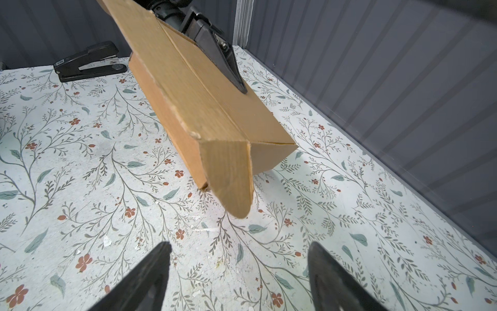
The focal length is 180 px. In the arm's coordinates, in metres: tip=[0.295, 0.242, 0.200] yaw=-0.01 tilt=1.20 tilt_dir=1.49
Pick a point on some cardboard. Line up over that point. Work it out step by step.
Cardboard: pixel (230, 139)
Where the gripper would land: (212, 291)
Error right in the image ≈ -0.009 m, after correcting for the viewing angle (in raw pixels, the point is right of the landing spot)
Error up in the image ≈ 0.045 m
Image right, in the arm's axes = (cos(yaw), sin(yaw)) = (cos(-0.01), sin(-0.01)) = (1.000, -0.010)
Image up, in the arm's axes = (-sin(yaw), cos(yaw)) = (0.010, 1.000)
Move = error right * image right + error up * image up = -0.009 * (1.000, -0.010) + 0.045 * (0.010, 1.000) = (-0.009, 0.045) m
Goal = tip + move = (0.295, 0.242) + (-0.009, 0.045) = (0.286, 0.287) m
Distance to move = sqrt((-0.009)^2 + 0.045^2) = 0.046 m
Lined up before moving (within 0.02 m)? 0.046 >= 0.02, so no
